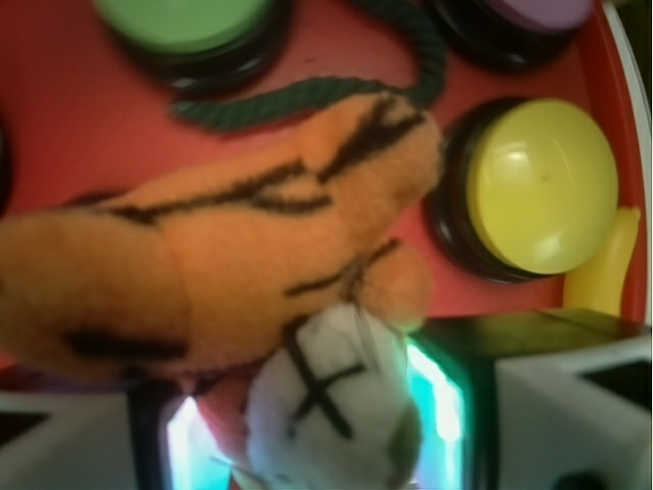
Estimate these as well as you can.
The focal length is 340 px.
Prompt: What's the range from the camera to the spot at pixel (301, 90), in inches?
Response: Around 5.5 in.

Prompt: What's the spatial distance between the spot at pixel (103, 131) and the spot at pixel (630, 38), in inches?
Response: Around 11.6 in.

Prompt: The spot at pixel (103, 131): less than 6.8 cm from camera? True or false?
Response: False

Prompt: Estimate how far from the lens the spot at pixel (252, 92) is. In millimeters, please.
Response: Looks like 153 mm.

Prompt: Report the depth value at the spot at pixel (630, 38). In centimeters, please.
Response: 16.8 cm or so.

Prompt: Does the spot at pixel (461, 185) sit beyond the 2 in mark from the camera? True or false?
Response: True

